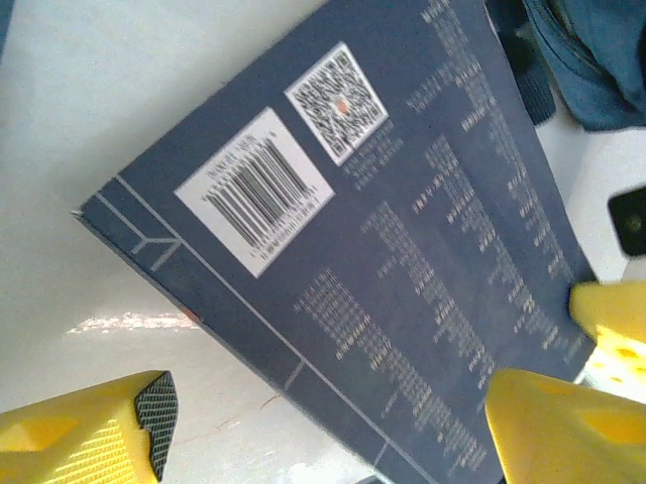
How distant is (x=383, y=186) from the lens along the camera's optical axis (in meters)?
0.126

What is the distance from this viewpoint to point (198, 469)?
0.141m

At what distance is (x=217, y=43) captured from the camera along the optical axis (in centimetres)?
10.7

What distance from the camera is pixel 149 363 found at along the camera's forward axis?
118 millimetres

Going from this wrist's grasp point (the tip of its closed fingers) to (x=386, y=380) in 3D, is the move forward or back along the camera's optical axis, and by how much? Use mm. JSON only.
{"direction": "forward", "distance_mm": 40}

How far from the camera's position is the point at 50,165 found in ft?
0.291

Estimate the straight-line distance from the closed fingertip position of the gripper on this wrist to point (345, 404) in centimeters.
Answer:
3.6

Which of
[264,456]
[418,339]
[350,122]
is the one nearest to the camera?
[350,122]

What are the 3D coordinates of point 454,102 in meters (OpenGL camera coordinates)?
(0.045, 0.048, -0.137)

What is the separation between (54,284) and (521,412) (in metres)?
0.109

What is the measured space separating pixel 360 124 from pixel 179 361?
0.302 feet

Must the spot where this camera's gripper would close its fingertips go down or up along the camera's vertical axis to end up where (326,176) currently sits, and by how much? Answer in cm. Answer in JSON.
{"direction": "up", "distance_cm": 5.3}

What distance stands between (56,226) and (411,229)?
101 millimetres

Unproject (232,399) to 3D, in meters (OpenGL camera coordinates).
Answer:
(-0.033, -0.058, -0.142)

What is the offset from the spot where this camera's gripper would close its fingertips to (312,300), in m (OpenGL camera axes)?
(-0.005, 0.017, -0.022)

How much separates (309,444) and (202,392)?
0.073m

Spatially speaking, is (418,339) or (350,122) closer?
(350,122)

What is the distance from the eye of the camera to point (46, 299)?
9.6 centimetres

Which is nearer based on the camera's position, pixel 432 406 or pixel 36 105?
pixel 36 105

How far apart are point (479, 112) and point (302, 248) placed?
0.282 ft

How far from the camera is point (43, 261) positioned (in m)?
0.093

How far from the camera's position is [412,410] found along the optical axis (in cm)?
14.0

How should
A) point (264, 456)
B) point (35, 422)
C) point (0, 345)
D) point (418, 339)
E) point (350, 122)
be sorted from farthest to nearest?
point (264, 456)
point (418, 339)
point (350, 122)
point (0, 345)
point (35, 422)

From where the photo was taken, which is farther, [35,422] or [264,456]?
[264,456]

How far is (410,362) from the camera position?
0.138m

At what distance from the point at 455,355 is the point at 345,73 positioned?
0.108 meters

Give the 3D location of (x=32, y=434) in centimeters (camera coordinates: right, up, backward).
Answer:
(-5.1, -3.4, -7.0)
